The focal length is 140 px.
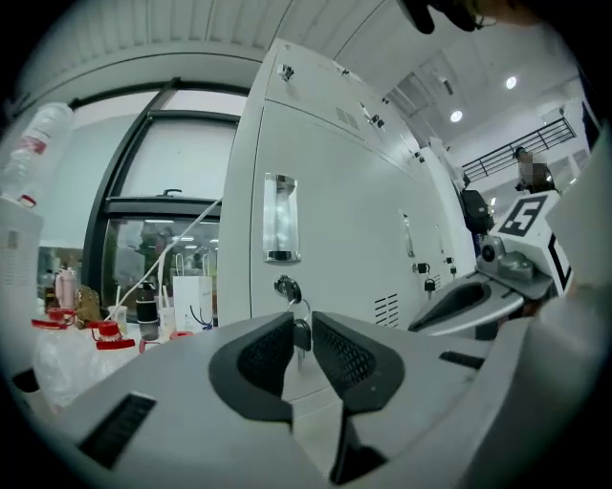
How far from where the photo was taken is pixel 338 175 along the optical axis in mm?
240

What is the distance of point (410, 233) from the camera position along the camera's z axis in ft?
1.047

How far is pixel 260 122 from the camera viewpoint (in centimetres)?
19.3

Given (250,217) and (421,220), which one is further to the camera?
(421,220)

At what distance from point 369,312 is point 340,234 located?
133 mm

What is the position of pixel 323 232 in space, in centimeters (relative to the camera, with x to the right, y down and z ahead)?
(2.4, -1.3, 19.8)

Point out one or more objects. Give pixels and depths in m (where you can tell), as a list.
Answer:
- dangling key [302,334]
- lock [287,287]: 0.158 m

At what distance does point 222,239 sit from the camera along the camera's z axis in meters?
0.140

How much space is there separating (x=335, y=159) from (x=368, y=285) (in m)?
0.229

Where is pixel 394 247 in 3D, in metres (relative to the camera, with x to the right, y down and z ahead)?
(0.181, 0.012, 0.269)

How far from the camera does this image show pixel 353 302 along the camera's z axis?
0.641 feet

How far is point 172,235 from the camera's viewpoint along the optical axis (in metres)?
0.687

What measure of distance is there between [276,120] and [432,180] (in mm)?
872

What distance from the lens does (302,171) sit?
0.678 feet

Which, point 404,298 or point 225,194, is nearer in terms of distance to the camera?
point 225,194

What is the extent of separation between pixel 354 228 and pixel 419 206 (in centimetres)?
34.4

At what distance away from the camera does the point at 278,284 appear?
0.156 meters
